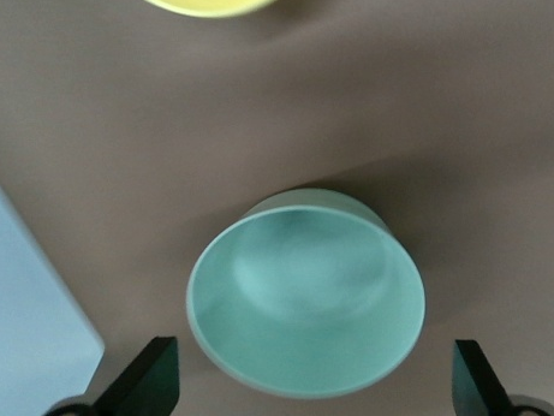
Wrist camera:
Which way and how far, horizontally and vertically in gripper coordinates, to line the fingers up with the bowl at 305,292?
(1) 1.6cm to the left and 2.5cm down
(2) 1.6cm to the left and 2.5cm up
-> 1
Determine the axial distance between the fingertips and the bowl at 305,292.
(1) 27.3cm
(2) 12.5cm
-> 2
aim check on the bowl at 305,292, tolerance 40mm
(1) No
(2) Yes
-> 2
